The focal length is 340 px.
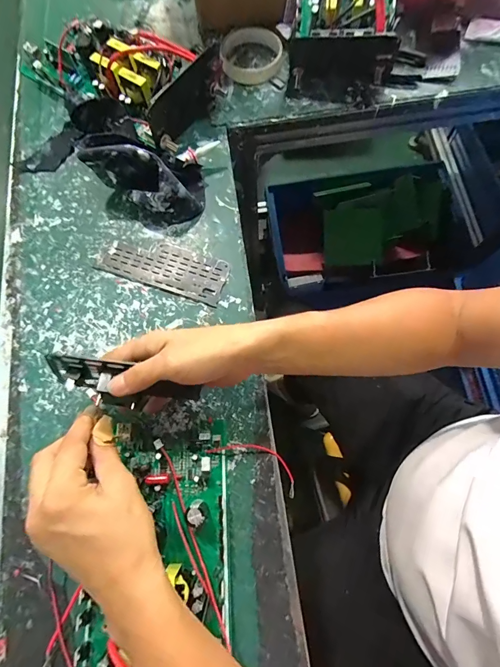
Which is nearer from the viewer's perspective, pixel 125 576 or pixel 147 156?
pixel 125 576

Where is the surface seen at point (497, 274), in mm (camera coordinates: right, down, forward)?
(583, -140, 803)

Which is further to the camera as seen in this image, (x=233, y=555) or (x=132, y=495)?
(x=233, y=555)

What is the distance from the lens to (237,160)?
0.518 meters

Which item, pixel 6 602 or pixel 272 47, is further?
pixel 272 47

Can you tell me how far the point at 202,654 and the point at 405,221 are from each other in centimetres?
106.5

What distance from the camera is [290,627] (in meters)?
0.306

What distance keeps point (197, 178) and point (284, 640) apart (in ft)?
1.628

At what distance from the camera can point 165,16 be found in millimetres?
515

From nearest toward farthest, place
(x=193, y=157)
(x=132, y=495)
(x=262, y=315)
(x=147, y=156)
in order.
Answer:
(x=132, y=495), (x=147, y=156), (x=193, y=157), (x=262, y=315)

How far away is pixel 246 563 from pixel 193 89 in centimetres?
53.4

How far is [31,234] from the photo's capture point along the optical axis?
41.8cm

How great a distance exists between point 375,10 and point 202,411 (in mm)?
511

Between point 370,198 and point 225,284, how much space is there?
788mm

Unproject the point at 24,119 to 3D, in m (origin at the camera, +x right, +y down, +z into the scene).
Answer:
(-0.307, -0.292, 0.464)

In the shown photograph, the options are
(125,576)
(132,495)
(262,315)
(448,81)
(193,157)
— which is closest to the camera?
(125,576)

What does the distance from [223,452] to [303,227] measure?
2.649 feet

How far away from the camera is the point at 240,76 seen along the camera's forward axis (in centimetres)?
46.8

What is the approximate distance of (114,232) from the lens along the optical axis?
41.7 cm

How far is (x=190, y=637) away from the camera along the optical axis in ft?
0.744

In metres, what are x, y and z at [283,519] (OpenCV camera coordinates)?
(0.032, 0.180, 0.331)

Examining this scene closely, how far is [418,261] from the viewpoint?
968 mm

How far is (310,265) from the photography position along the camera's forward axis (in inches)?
42.19
